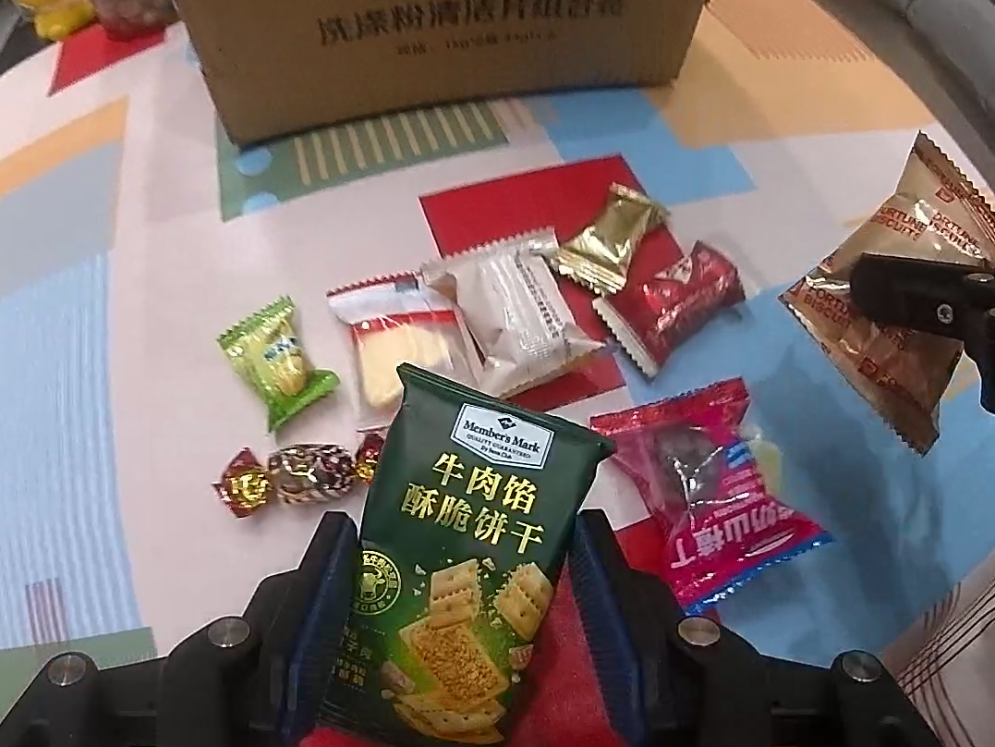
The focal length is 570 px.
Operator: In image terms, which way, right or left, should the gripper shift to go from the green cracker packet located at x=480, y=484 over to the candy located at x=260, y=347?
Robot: Left
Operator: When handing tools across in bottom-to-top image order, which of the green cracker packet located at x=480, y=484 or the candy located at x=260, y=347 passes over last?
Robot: The candy
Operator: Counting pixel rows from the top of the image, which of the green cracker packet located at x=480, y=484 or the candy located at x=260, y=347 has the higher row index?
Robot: The green cracker packet
